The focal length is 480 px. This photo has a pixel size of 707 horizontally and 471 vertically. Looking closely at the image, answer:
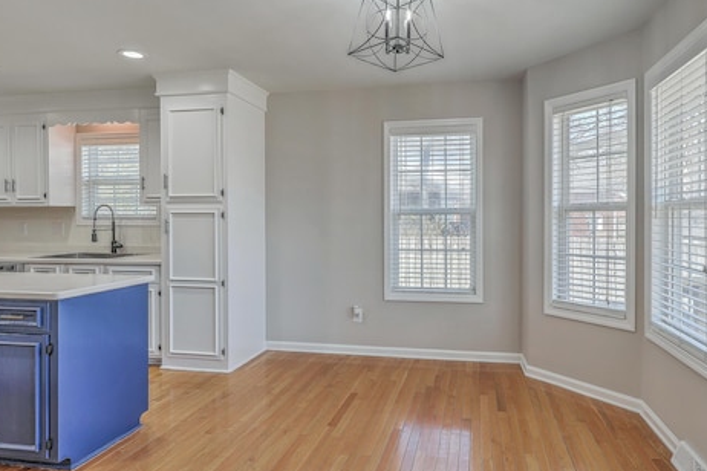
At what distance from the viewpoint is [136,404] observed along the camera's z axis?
3.09 m

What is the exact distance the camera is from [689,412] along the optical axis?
7.81 ft

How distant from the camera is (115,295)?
2.89m

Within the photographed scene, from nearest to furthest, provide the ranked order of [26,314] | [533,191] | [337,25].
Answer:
[26,314], [337,25], [533,191]

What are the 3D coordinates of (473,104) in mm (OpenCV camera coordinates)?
(1091, -1183, 4218)

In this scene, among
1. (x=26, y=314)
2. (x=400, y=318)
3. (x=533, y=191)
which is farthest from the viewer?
(x=400, y=318)

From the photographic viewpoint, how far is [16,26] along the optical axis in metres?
3.25

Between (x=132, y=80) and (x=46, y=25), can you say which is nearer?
(x=46, y=25)

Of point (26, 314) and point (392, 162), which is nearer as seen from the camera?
point (26, 314)

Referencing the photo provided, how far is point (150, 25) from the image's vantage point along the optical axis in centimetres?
314

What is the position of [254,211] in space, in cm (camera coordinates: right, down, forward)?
(-91, -23, 458)

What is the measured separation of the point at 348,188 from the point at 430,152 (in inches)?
33.7

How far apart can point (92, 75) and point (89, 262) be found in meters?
1.62

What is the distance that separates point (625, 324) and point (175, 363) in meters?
3.64

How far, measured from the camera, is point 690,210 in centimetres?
237

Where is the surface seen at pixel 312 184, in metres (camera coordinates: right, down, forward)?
(-0.38, -0.50, 4.67)

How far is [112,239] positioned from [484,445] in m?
4.14

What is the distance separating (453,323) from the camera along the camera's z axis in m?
4.36

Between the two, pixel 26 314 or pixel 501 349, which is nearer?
pixel 26 314

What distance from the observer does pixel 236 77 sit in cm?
415

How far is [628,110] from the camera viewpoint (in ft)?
9.95

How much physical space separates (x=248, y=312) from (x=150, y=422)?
1.41m

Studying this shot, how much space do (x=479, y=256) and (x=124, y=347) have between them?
2831mm
